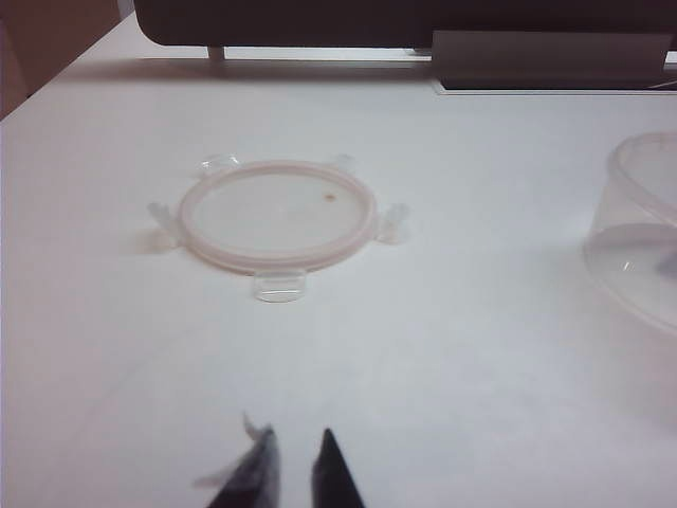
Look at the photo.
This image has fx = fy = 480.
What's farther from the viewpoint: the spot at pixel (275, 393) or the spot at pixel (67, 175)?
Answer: the spot at pixel (67, 175)
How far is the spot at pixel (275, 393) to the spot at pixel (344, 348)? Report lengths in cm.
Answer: 4.8 cm
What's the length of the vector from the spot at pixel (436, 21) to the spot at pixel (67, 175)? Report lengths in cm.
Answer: 54.6 cm
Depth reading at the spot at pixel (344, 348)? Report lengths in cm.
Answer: 27.7 cm
